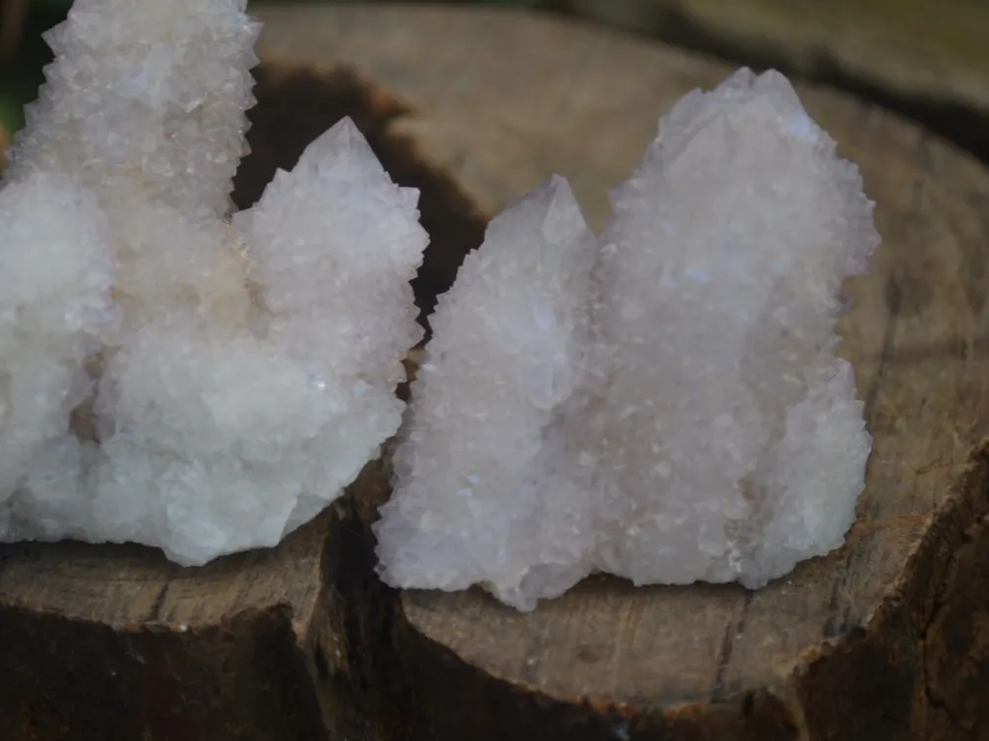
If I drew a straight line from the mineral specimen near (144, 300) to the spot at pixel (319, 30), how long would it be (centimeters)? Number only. 18.5
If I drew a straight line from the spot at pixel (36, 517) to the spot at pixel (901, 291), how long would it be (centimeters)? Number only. 17.0
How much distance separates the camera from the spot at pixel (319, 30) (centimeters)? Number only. 53.4
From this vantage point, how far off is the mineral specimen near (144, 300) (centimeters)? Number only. 36.1
